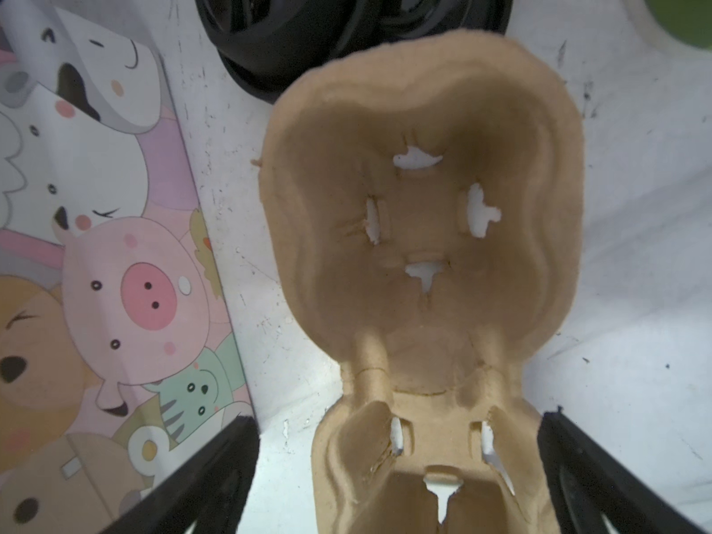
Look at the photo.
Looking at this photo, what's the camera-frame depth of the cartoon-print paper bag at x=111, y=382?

11.7 cm

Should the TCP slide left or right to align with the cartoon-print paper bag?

Left

